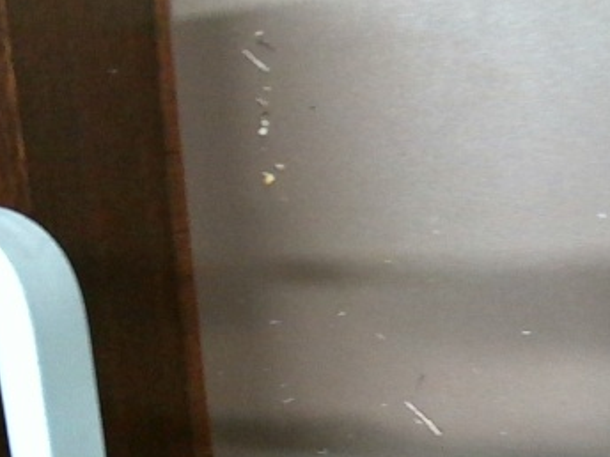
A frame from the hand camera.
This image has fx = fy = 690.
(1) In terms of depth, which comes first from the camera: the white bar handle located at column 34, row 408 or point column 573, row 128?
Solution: the white bar handle located at column 34, row 408
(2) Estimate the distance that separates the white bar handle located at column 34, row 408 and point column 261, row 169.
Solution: about 16.2 cm
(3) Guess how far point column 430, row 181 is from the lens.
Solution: about 23.2 cm
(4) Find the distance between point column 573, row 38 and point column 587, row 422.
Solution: about 12.7 cm
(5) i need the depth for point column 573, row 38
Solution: about 20.8 cm
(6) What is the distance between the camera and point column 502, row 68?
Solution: about 21.8 cm
